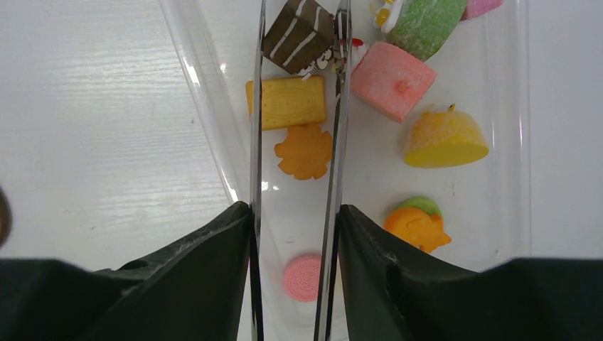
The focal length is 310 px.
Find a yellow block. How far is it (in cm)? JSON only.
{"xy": [294, 103], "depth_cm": 22.0}
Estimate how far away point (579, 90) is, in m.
0.263
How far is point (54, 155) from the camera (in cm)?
21.8
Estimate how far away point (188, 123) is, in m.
0.225
